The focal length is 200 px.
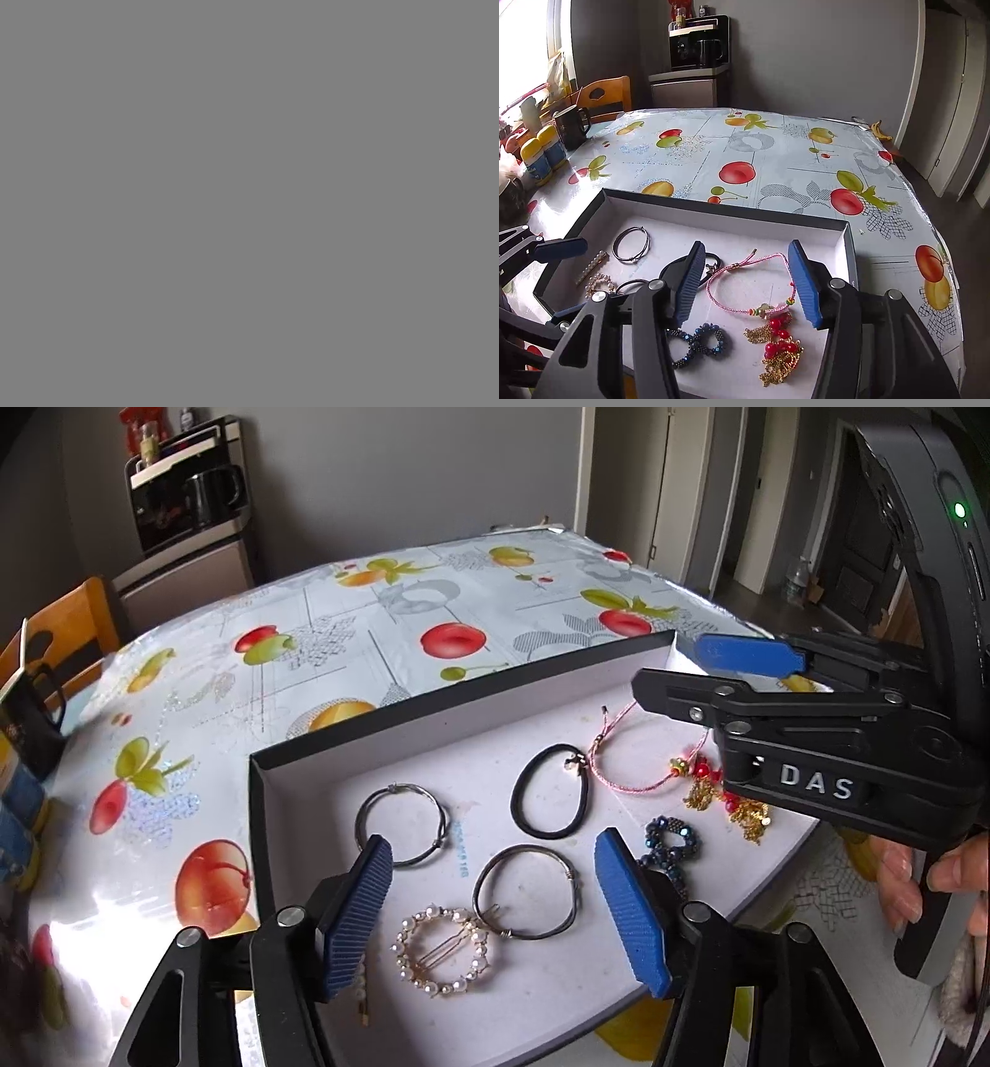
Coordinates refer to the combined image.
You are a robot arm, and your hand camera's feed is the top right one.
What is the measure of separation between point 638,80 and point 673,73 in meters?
0.55

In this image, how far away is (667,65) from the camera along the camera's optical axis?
1.12 metres

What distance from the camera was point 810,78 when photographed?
1078mm

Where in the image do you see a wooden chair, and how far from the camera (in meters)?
(606,95), 0.585 meters

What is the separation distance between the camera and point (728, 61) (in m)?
1.07

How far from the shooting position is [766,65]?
1075 millimetres

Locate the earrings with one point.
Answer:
(780, 346)

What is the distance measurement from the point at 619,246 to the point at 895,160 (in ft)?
4.29

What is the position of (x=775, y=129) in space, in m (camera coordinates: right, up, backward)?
(0.070, 0.156, -0.429)

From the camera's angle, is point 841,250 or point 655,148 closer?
point 841,250

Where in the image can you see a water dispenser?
(698, 54)

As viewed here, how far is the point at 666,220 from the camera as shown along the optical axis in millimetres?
226

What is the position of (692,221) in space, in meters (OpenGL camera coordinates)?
(-0.057, -0.024, -0.218)

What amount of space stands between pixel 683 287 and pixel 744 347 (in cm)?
10.1

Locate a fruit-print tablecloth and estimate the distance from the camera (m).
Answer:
(747, 146), 0.369 m

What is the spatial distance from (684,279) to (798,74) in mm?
1347

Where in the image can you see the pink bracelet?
[744, 285]

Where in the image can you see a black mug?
[571,126]

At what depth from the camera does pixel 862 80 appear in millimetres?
987

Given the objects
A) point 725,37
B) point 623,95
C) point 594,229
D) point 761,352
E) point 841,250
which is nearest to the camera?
point 761,352

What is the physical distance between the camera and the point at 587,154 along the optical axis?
0.38 m

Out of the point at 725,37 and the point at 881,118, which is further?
the point at 881,118

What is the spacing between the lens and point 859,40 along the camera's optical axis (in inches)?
31.81
